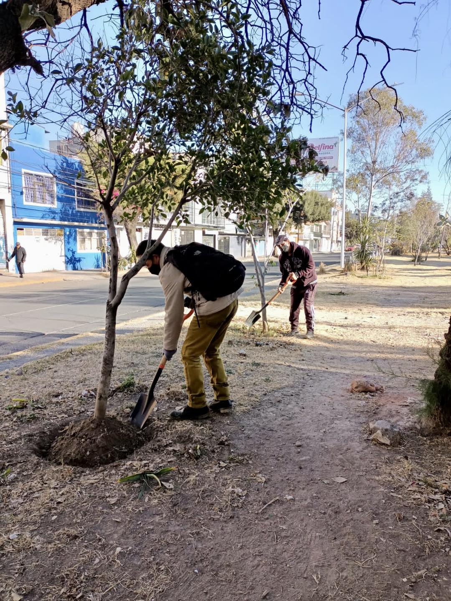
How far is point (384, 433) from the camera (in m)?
3.283
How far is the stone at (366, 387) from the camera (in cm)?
456.2
